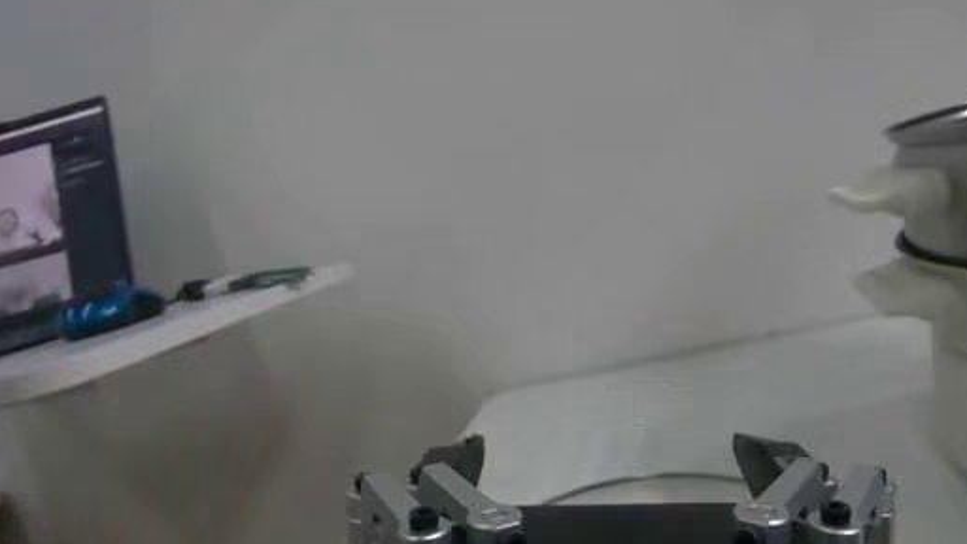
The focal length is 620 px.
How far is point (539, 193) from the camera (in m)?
0.73
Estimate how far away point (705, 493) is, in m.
0.44
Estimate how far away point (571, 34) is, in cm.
68.5
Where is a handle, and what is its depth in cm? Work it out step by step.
Location: (905, 191)
Edge pixels: (830, 191), (949, 191)
Size in the image = 949 - 830 = 119 px
Physical size ~ 6.9 cm
Depth = focal length * physical size / size in the image = 620 * 6.9 / 119 = 35.9 cm
